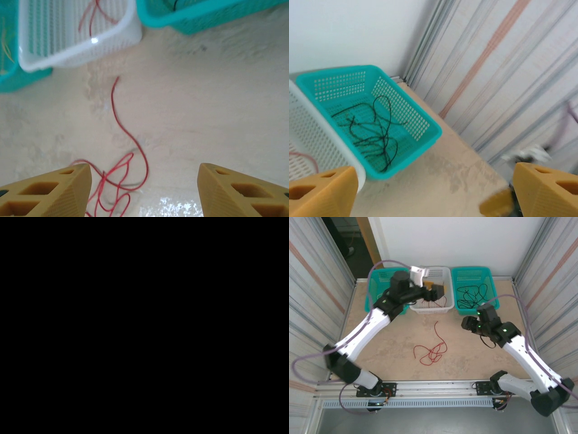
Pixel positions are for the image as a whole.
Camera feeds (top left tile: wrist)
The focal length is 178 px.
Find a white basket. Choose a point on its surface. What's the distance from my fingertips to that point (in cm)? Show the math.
Where the fingertips would meet: pixel (144, 171), depth ≈ 9.4 cm
White basket: pixel (81, 59), depth ≈ 35.5 cm
Ahead = object depth - fingertip depth = 35.5 - 9.4 = 26.1 cm
Right of the fingertips ≈ -12.5 cm
Down from the fingertips ≈ -13.1 cm
Distance = sqrt(ahead^2 + right^2 + down^2) = sqrt(26.1^2 + (-12.5)^2 + (-13.1)^2) = 31.8 cm
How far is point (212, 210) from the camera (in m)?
0.077
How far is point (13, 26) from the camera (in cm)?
56.8
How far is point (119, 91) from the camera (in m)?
0.362
